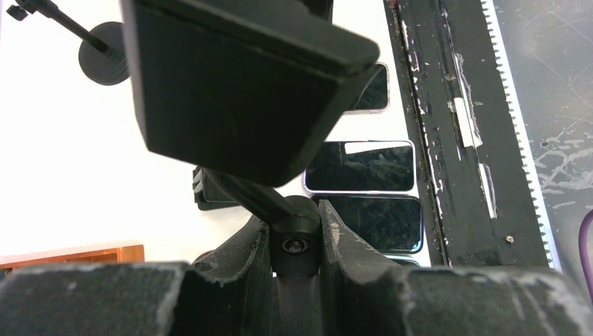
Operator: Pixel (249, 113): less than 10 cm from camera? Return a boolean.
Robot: true
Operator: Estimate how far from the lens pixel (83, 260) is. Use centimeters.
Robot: Roughly 43.7 cm.
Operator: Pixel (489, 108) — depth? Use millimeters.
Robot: It's 406 mm away.
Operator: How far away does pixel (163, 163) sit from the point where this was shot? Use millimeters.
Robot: I'd say 474 mm.
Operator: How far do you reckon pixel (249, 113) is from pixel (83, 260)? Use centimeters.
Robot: Close to 50.1 cm.
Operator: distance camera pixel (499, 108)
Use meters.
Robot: Looks like 0.404 m.
